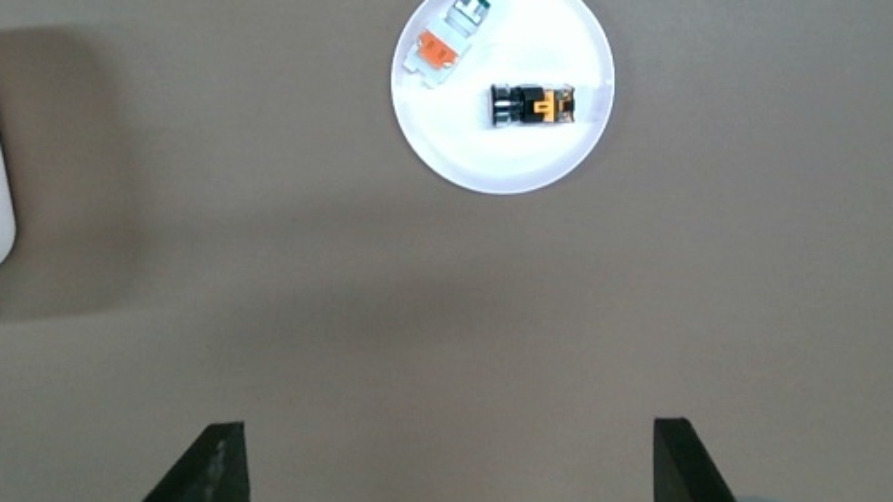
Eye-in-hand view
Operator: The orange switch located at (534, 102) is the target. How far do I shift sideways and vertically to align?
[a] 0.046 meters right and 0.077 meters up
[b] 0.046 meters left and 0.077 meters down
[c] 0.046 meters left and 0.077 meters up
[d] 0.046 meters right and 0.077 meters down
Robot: a
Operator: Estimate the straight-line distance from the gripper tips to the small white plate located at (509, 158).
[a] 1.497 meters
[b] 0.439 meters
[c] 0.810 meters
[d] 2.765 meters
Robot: b
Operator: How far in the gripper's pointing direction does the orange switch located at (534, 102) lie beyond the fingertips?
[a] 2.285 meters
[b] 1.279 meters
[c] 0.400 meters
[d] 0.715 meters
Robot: c
